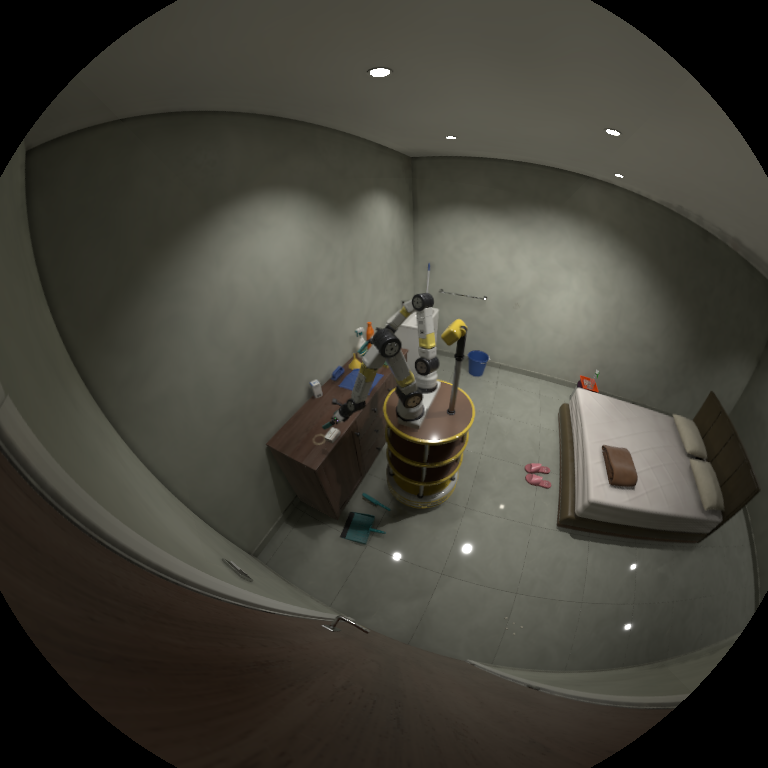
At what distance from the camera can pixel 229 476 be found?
51.48 inches

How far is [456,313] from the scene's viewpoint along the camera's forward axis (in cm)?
327.5

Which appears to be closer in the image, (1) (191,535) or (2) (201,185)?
(1) (191,535)

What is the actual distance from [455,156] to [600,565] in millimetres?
4207

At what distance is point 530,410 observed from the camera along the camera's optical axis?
2.754 m

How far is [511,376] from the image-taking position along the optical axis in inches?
129.20

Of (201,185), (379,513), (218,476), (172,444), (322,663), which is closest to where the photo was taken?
(322,663)

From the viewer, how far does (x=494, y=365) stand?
343.7 centimetres

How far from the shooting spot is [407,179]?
2346 mm

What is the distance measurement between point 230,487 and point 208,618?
4.618 ft

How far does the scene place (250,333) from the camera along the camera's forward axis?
1.268 metres

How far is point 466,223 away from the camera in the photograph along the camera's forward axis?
2527 mm

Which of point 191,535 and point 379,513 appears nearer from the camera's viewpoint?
point 191,535

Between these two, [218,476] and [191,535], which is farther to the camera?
[218,476]

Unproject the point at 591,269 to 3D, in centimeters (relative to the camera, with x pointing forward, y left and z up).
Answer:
(211.0, -233.7, 128.9)

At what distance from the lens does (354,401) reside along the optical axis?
48.75 inches

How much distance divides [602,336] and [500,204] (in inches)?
79.03

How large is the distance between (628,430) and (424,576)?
2339 millimetres

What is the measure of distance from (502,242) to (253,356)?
9.098 feet

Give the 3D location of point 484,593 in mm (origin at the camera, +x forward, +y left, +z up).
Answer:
(1342, -708, -1476)

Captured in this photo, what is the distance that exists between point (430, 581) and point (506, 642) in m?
0.760

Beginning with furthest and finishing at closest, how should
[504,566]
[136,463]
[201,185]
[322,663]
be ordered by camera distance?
[504,566]
[201,185]
[136,463]
[322,663]

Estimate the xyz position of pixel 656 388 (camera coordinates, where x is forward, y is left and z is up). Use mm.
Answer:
(2273, -3847, -64)
